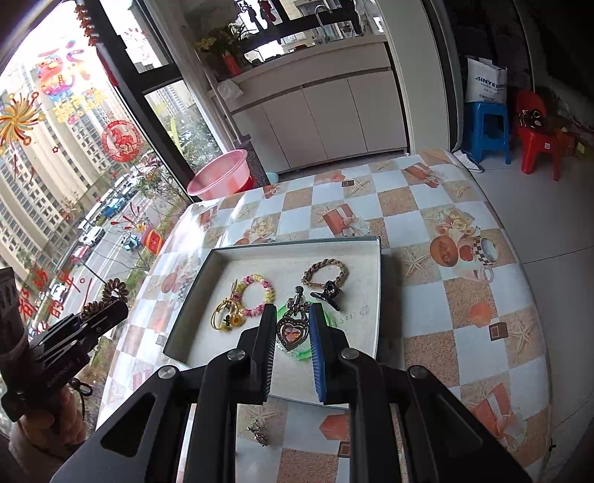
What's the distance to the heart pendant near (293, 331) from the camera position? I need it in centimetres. 13.0
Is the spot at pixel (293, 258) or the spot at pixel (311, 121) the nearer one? spot at pixel (293, 258)
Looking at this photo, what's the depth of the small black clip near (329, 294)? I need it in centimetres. 27.2
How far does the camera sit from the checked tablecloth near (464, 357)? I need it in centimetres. 17.3
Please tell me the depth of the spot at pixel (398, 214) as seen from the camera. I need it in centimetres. 33.5
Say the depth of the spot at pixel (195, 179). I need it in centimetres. 122.4
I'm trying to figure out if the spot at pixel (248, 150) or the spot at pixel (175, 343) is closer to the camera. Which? spot at pixel (175, 343)
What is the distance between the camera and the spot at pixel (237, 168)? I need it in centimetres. 104.0
